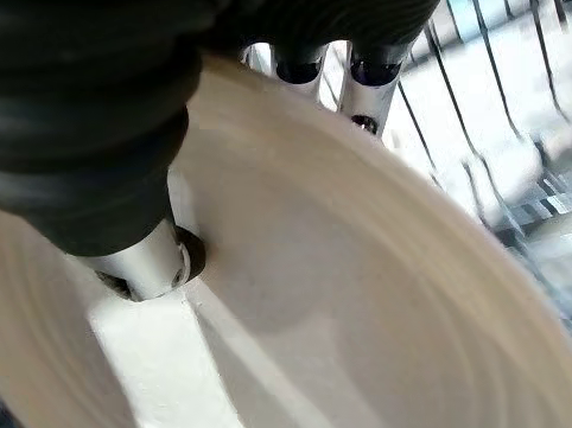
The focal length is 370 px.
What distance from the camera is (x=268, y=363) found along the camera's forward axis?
14.2cm

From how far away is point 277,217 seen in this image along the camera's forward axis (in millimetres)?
103

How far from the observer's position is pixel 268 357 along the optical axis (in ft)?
0.463

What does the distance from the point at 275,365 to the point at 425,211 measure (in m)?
0.092

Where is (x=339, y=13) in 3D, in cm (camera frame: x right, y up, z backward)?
(1.0, 3.8, -7.5)

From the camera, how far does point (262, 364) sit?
0.143 metres

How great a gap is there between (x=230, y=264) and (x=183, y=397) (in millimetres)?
70

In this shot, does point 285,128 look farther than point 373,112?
No

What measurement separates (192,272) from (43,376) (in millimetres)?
91

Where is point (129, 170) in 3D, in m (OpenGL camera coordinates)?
(-0.025, 0.007, -0.059)

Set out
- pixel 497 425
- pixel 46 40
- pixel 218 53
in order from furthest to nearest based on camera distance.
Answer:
pixel 497 425 → pixel 218 53 → pixel 46 40

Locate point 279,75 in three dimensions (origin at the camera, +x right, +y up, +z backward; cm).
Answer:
(-0.2, 4.3, -12.0)

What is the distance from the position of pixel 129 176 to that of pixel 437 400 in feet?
0.352

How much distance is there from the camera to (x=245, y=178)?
98 millimetres

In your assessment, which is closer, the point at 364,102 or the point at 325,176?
the point at 325,176

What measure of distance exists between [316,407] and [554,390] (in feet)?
0.270

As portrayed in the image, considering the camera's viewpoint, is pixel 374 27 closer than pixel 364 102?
Yes

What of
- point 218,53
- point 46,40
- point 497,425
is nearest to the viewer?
point 46,40

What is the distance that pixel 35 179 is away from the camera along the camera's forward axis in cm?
5.5

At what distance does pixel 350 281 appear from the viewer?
0.354ft

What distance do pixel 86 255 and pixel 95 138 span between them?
0.115 feet

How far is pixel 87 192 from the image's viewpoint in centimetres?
5.8

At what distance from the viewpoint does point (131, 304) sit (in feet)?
0.453
